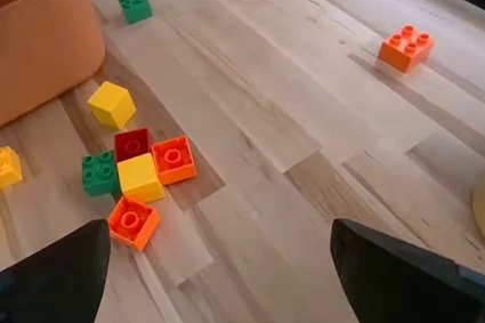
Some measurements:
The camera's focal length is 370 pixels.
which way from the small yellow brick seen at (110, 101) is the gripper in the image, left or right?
right

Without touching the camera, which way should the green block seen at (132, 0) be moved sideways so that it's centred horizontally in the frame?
right

